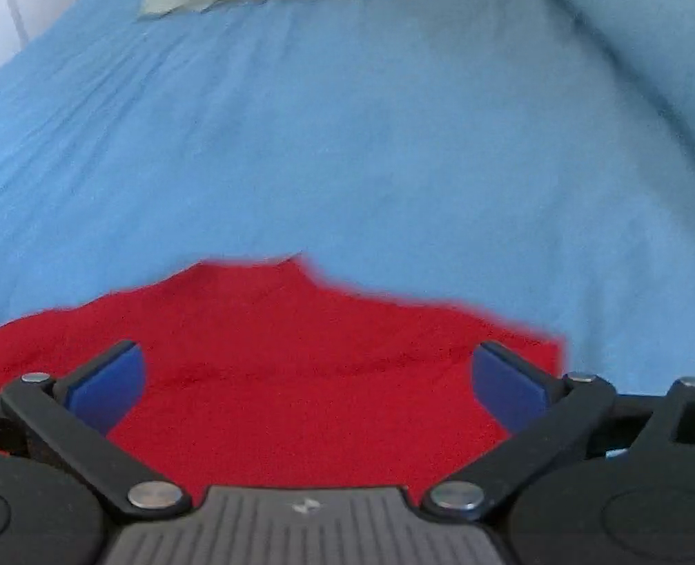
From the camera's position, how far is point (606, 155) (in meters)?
0.472

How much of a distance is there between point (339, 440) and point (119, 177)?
1.327 feet

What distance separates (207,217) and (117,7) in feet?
3.081

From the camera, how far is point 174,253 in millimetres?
439

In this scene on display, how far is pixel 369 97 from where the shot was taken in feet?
1.969

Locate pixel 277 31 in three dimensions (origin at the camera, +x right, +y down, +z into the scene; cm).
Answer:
(-11.4, -42.3, 79.0)

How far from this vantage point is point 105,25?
0.958 m

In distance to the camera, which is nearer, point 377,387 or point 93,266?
point 377,387

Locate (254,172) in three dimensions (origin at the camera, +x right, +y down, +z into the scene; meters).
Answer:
(-0.095, -0.113, 0.513)

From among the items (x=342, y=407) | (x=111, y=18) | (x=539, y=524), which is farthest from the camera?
(x=111, y=18)

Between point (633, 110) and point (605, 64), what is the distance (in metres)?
0.130

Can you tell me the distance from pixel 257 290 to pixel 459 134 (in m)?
0.283

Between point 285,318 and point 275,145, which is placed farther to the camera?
point 275,145

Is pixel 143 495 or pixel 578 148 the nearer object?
pixel 143 495

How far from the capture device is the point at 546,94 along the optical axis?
56.9cm

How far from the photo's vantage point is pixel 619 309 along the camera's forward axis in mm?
347

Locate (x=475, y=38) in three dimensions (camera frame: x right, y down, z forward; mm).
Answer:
(203, -369, 707)

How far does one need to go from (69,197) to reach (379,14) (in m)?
0.610

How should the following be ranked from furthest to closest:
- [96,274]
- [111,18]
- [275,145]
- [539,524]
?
[111,18] > [275,145] > [96,274] > [539,524]

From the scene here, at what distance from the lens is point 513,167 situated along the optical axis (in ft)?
1.567

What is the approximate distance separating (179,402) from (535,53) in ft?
2.125

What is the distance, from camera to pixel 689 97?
47.8 centimetres

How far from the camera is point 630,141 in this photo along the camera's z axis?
0.481 m
